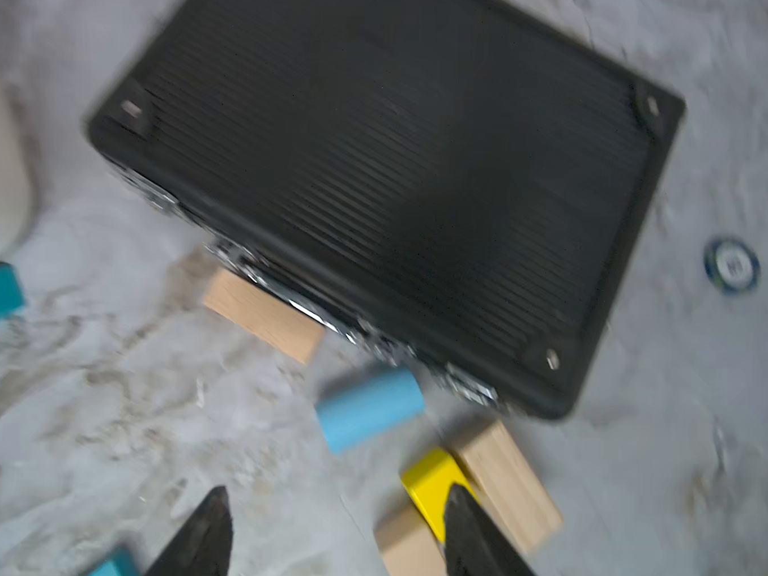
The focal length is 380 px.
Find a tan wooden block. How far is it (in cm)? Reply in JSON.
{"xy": [235, 297], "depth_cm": 23.6}
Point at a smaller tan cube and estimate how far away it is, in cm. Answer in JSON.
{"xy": [409, 547], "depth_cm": 20.2}
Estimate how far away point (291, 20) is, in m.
0.222
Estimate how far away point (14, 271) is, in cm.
24.5
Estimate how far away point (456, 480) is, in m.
0.209
